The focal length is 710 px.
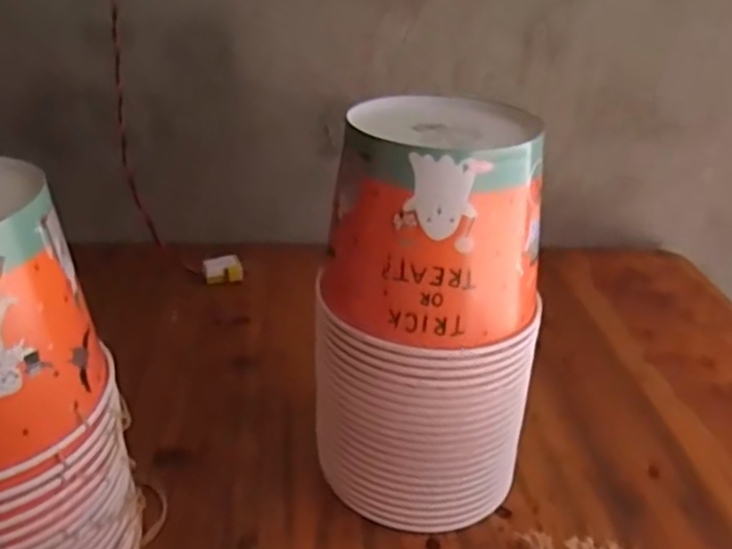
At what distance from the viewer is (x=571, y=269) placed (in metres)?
0.886

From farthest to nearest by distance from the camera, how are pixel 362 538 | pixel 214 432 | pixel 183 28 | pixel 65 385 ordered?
1. pixel 183 28
2. pixel 214 432
3. pixel 362 538
4. pixel 65 385

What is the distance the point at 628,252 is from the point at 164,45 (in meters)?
0.643

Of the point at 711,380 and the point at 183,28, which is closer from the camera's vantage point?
the point at 711,380

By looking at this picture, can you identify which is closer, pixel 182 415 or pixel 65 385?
pixel 65 385

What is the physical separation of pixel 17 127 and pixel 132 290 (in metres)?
0.223

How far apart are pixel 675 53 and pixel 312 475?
65.1 centimetres

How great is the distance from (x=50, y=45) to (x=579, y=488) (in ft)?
2.304

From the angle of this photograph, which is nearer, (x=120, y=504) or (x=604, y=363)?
(x=120, y=504)

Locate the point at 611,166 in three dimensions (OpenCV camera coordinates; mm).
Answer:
(309, -138, 910)

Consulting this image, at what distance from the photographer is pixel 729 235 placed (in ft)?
3.141

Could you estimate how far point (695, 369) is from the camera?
0.724m

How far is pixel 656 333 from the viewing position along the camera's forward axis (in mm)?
777

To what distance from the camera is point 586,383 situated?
704mm

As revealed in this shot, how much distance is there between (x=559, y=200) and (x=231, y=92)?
438mm

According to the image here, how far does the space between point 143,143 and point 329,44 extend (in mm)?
251

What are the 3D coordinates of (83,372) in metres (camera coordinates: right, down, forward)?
(-0.165, 0.057, 0.406)

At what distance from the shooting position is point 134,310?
777mm

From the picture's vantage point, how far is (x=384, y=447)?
53.2cm

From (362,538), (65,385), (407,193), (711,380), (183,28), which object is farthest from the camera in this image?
(183,28)

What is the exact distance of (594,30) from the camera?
0.836 m

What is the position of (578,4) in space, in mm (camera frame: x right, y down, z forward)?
(243, -311, 820)

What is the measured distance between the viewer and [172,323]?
77.0 centimetres
